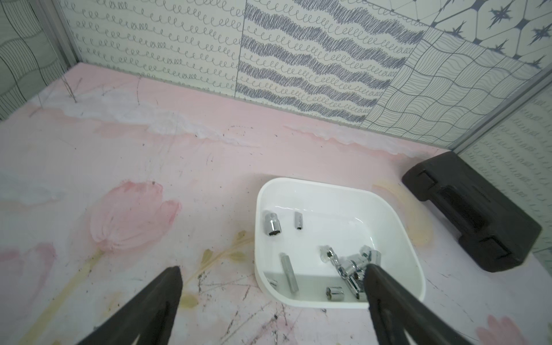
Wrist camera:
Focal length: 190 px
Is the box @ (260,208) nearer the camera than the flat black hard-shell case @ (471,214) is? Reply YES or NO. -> YES
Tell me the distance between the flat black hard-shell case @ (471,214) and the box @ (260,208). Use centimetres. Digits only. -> 47.4
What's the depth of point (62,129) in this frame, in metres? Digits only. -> 0.337
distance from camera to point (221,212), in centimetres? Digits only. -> 32.0
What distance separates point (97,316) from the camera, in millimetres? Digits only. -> 210
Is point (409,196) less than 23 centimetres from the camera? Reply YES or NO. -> NO
